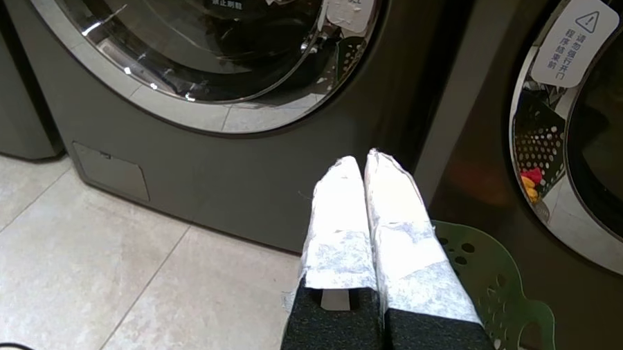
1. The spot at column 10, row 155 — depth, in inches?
Close to 42.1 in.
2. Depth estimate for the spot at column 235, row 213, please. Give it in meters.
Looks like 0.907 m.
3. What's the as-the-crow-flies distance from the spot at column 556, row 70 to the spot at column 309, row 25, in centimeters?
roughly 30.1 cm
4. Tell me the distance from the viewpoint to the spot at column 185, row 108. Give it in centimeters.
Maybe 73.7 cm.
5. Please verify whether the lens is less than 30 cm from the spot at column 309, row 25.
No
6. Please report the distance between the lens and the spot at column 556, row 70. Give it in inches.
Roughly 18.9 in.
